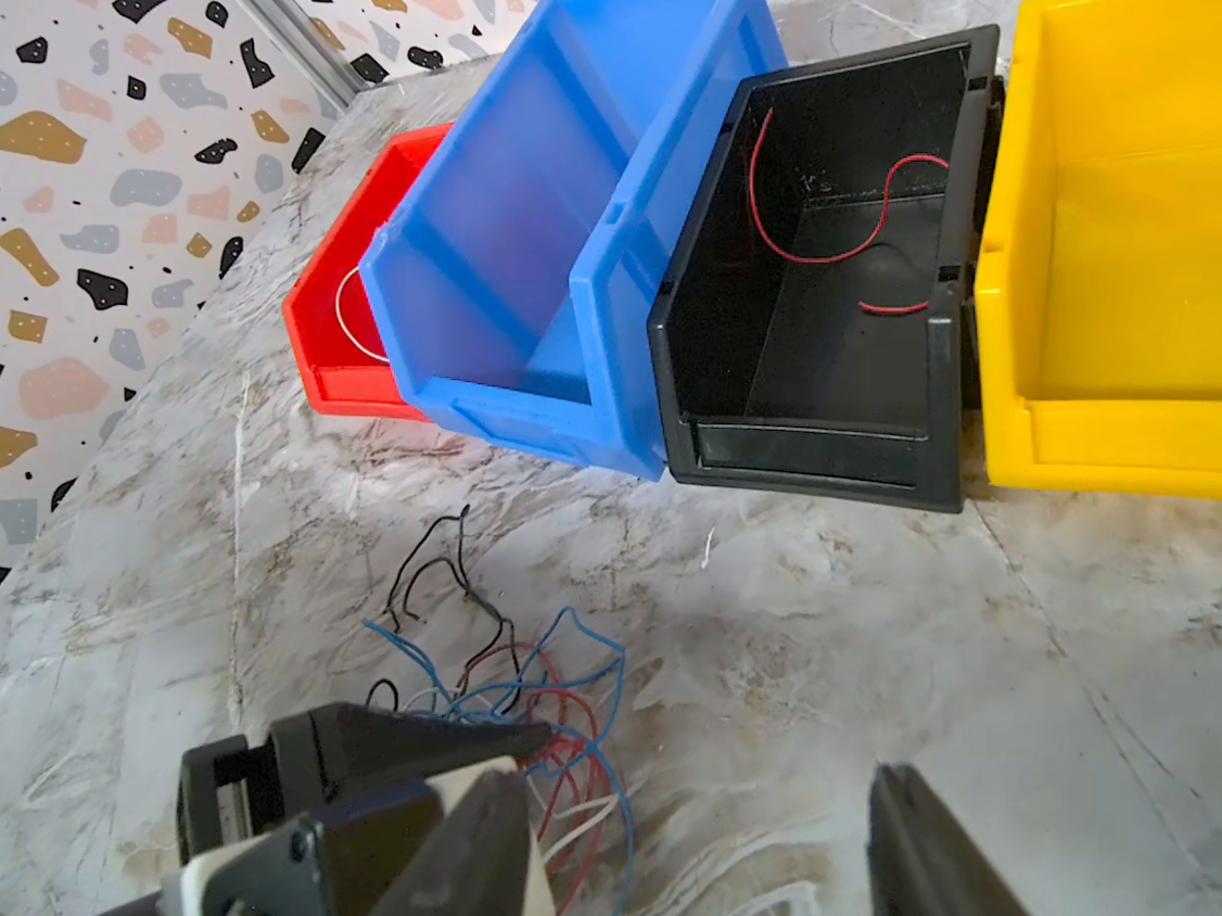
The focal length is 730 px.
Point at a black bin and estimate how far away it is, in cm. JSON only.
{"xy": [805, 390], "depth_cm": 34.0}
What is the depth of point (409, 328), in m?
0.371
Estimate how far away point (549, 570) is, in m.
0.354
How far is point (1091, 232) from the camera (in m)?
0.315
